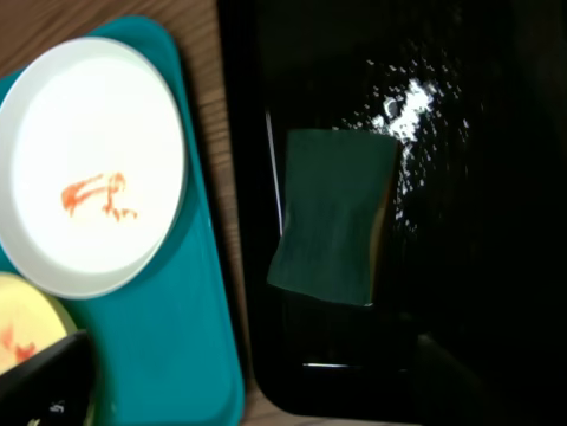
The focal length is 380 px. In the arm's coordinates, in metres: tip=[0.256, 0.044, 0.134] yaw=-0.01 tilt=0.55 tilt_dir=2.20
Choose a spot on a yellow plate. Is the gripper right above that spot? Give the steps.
Yellow plate: pixel (2, 321)
Where the gripper would land: (328, 279)
Gap right in the picture ≈ -0.279 m
Gap up in the picture ≈ -0.058 m
Picture right, in the arm's axes = (cos(yaw), sin(yaw)) = (cos(-0.01), sin(-0.01)) = (1.000, -0.010)
Picture up, in the arm's axes = (-sin(yaw), cos(yaw)) = (0.010, 1.000)
Move = gap right * picture right + gap up * picture up = -0.279 * (1.000, -0.010) + (-0.058) * (0.010, 1.000) = (-0.280, -0.055) m
Goal = tip + move = (0.256, 0.044) + (-0.280, -0.055) = (-0.024, -0.011) m
Distance to move = sqrt((-0.280)^2 + (-0.055)^2) = 0.285 m
Lined up (within 0.02 m)? 0.285 >= 0.02, so no
